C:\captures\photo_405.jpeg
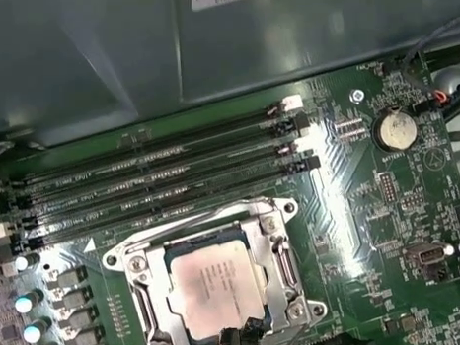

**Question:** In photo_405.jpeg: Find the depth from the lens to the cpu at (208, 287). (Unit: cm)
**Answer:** 19.1 cm.

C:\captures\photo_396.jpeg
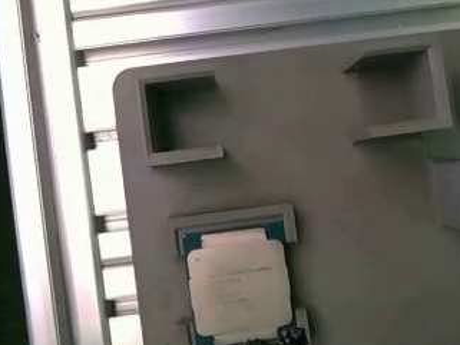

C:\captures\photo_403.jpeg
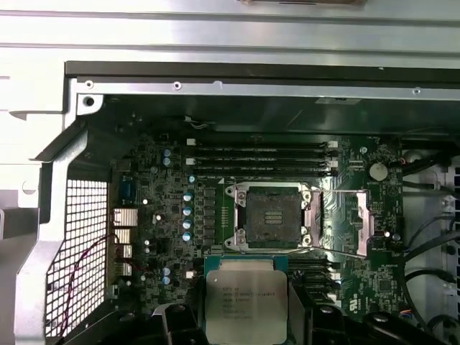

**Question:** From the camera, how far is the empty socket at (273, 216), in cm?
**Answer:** 30.5 cm.

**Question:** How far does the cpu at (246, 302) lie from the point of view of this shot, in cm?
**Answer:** 14.9 cm.

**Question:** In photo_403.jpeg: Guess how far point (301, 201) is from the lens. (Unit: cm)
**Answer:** 30.6 cm.

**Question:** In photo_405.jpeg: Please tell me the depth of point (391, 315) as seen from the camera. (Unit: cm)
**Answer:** 20.9 cm.

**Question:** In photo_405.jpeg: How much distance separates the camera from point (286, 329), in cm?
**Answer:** 19.9 cm.

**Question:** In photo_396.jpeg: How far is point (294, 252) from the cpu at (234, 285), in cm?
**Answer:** 3.5 cm.

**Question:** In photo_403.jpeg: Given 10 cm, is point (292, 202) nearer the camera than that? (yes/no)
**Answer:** No.

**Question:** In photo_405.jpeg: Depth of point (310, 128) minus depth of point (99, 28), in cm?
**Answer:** 11.3 cm.

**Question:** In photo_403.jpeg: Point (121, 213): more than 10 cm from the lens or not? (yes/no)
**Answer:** Yes.

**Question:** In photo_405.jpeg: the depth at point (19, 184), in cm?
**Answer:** 18.8 cm.

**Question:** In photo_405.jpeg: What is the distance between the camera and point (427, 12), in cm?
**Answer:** 16.7 cm.

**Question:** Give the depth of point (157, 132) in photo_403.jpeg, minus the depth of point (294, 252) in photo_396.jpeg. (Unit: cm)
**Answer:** 4.1 cm.

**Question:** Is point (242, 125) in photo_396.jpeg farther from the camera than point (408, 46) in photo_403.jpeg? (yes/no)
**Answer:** No.

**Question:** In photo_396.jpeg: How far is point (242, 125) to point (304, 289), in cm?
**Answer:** 8.2 cm.

